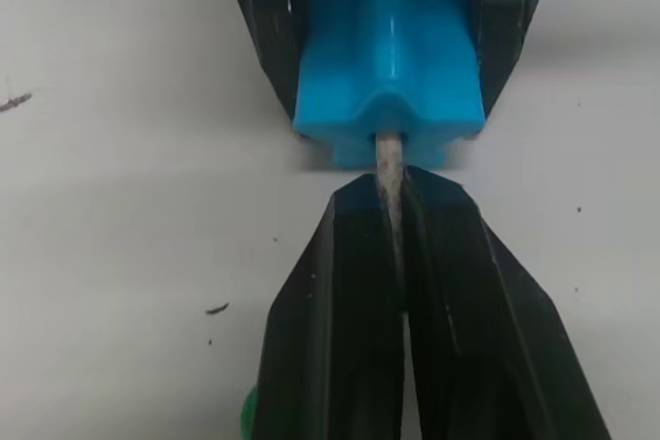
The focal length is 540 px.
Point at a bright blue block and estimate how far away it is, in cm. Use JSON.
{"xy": [390, 58], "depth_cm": 9.0}
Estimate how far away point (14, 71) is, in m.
0.13
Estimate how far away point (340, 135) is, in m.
0.10
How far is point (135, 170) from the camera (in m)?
0.12
